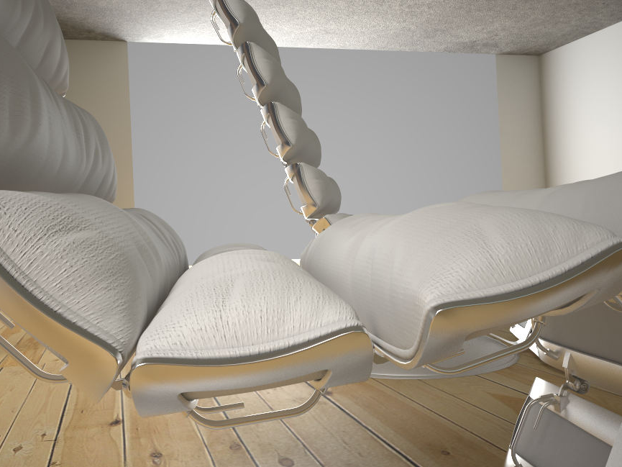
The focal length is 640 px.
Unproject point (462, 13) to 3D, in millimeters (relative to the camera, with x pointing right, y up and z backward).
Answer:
(1528, 2228, -6449)

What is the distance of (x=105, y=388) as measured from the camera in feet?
1.06

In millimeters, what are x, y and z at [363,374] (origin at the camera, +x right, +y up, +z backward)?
(29, -79, -359)

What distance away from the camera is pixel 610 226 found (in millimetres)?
453

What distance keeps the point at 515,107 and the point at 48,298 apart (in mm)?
8555

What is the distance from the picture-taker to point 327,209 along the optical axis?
171cm

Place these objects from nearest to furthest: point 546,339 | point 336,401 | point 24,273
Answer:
point 24,273 < point 546,339 < point 336,401

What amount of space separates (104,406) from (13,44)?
37.1 inches

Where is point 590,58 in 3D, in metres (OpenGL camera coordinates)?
(3.26, 2.04, -7.51)

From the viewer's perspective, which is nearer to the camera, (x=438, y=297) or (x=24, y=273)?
(x=24, y=273)

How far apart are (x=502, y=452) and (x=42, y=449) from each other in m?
0.77

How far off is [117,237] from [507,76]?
8500 mm

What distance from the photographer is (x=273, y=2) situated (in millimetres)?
5828

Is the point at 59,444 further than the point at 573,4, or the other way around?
the point at 573,4

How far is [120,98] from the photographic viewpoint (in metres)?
6.73

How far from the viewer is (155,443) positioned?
3.64ft

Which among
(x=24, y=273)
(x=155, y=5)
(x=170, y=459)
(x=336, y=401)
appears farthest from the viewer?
(x=155, y=5)

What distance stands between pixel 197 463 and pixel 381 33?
6.57m

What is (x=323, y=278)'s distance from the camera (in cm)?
68

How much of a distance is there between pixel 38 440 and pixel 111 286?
3.21 ft

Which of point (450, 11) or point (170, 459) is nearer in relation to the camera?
point (170, 459)

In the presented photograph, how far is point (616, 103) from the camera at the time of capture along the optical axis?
7174 mm

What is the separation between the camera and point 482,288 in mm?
343
